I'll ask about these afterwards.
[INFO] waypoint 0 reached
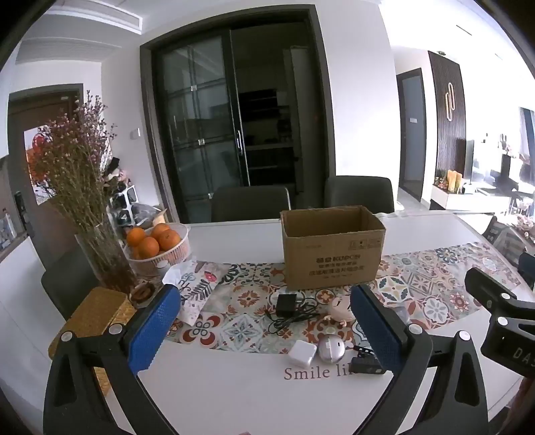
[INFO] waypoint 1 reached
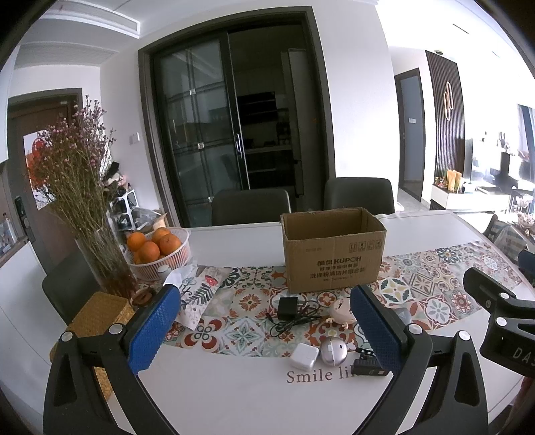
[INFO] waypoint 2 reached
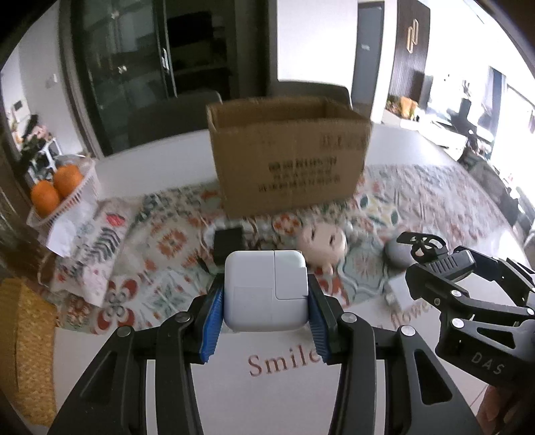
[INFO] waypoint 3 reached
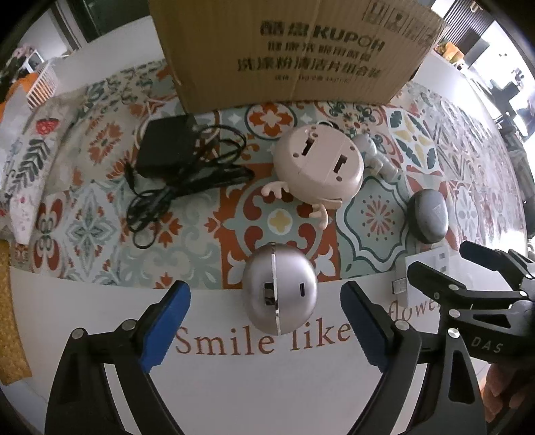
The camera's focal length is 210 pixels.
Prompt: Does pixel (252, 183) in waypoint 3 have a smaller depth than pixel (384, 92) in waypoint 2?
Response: Yes

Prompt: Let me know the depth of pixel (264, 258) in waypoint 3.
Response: ~0.13 m

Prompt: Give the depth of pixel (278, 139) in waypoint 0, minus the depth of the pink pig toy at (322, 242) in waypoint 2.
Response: 2.38 m

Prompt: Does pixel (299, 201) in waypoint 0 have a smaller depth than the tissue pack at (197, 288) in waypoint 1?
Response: No

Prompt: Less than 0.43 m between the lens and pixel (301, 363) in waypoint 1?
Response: Yes

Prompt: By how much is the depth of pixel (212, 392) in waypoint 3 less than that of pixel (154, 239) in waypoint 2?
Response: 0.18 m

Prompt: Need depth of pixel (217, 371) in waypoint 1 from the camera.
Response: ~0.32 m

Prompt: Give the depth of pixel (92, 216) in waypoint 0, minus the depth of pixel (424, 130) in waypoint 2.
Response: -1.59 m

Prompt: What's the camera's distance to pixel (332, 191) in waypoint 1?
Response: ~0.98 m

